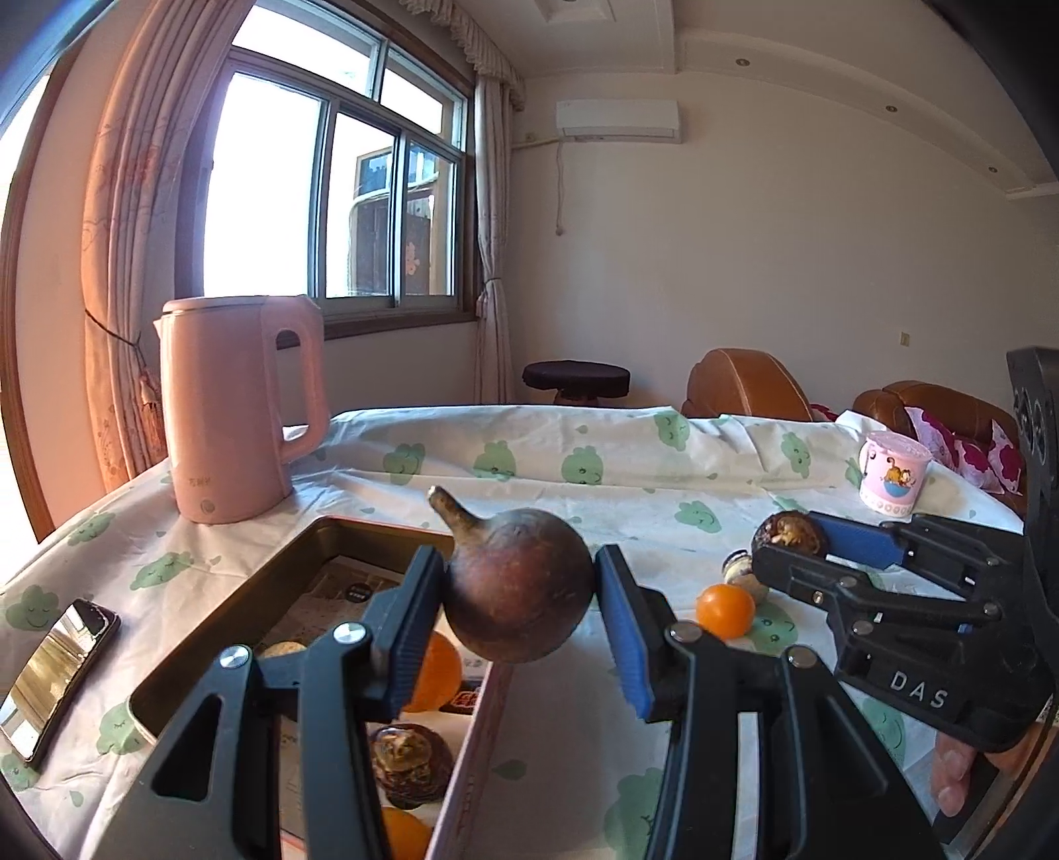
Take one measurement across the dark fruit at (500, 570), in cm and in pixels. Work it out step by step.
Physical size ≈ 4.1 cm
Opposite edges: (445, 579), (591, 558)
Size in the image = √((591 - 445)² + (579 - 558)²) = 148 px
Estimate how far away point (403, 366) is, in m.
1.76
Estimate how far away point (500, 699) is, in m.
0.17
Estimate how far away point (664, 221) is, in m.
2.11
